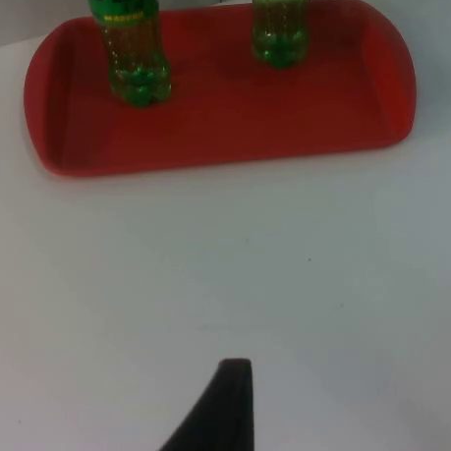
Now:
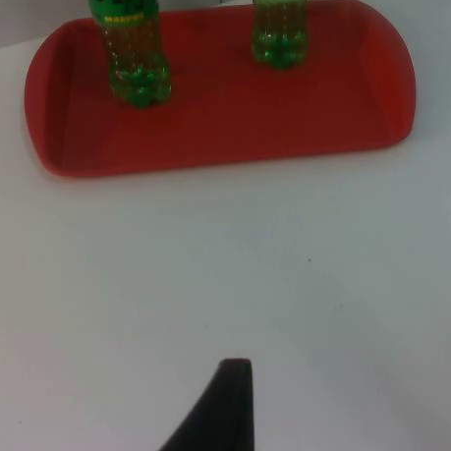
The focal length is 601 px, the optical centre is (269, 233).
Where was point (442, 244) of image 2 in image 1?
[443, 243]
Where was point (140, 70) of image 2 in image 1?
[140, 69]
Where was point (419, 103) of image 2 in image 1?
[419, 102]
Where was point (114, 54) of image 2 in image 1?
[114, 53]
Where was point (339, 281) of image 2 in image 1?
[339, 281]
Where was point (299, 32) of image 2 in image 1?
[298, 32]
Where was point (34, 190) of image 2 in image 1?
[34, 189]
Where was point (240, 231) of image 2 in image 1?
[240, 231]
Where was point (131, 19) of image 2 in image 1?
[130, 18]
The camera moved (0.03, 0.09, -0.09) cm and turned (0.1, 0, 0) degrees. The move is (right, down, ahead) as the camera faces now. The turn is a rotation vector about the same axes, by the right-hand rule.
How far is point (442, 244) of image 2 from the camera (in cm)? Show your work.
Match in image 1: (443, 243)
Lens distortion: small
Without the rotation = (443, 243) rotated by (-0.1, 0, 0) degrees = (443, 244)
Shift in x = 443 - 442 = 1 px, too small to triangulate
Estimated depth: about 49.9 cm
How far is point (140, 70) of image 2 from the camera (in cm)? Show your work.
Match in image 1: (140, 69)
Lens distortion: small
Without the rotation = (140, 69) rotated by (-0.1, 0, 0) degrees = (140, 70)
Shift in x = 140 - 140 = 0 px, too small to triangulate
Estimated depth: about 58.2 cm
